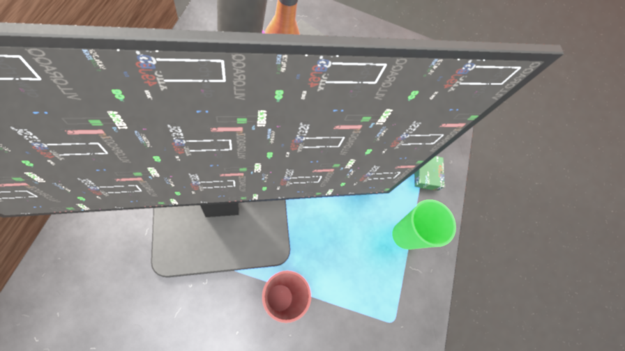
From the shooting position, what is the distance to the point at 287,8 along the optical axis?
50.1cm

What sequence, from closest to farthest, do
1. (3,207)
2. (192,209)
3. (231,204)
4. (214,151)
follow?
1. (214,151)
2. (3,207)
3. (231,204)
4. (192,209)

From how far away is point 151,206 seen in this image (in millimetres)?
448

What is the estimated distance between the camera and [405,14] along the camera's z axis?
198.4 centimetres

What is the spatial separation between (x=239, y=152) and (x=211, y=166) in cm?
4.2

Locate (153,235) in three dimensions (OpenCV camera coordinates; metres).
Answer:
(-0.255, 0.095, 0.544)

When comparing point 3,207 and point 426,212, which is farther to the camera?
point 426,212

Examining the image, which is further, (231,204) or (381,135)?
(231,204)

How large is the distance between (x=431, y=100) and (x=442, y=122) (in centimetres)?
4.9

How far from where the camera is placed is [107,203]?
1.362 ft

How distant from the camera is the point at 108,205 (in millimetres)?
421

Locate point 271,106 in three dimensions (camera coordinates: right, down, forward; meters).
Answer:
(-0.031, -0.052, 0.254)

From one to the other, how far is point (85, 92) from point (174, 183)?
0.176m

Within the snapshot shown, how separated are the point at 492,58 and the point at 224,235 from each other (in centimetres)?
46.3

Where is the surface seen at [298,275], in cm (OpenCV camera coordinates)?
(-2.0, 13.7, 46.4)

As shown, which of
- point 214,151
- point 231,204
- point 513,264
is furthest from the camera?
point 513,264

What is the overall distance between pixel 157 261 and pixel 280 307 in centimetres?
20.7

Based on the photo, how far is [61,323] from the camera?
19.22 inches

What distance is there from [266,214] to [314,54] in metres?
0.415

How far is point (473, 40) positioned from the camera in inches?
79.17

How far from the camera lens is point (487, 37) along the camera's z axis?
6.698ft

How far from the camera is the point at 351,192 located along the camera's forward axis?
496mm
